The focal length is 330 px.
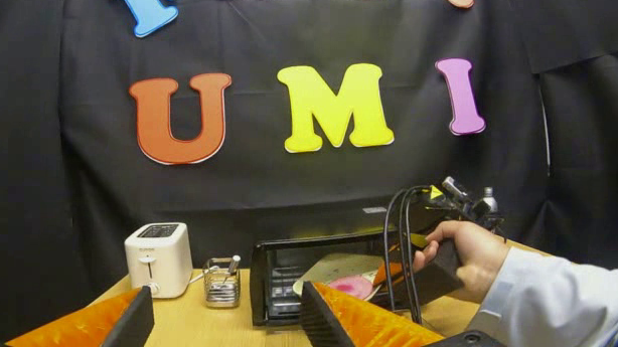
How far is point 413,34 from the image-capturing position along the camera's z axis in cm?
95.6

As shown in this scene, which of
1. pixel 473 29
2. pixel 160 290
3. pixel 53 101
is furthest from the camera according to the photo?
pixel 473 29

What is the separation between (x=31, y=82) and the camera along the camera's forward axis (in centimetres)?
59.6

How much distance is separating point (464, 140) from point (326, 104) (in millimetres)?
477

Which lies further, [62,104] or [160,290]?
[62,104]

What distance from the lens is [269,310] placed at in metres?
0.499

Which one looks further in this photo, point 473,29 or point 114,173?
point 473,29

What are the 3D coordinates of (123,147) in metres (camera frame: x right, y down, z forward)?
(-0.526, -0.082, 0.806)

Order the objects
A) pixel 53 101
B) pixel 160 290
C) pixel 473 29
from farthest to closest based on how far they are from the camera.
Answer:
1. pixel 473 29
2. pixel 53 101
3. pixel 160 290

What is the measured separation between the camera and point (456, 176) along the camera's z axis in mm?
963

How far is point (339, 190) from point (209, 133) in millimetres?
409

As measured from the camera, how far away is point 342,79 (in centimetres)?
93.6

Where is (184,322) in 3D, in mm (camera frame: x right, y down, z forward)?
(-207, 315, 498)

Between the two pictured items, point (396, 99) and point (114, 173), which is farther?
point (396, 99)

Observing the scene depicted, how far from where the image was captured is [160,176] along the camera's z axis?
834 millimetres

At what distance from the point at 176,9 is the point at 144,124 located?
1.449ft

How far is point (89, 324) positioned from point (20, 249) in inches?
31.77

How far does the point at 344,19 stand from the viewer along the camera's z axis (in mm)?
952

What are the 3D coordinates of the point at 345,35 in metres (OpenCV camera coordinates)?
(0.140, -0.494, 0.950)

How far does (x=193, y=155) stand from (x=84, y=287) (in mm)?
589

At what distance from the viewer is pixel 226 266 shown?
0.651 m

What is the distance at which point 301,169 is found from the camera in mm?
895

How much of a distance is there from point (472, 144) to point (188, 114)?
2.950 ft
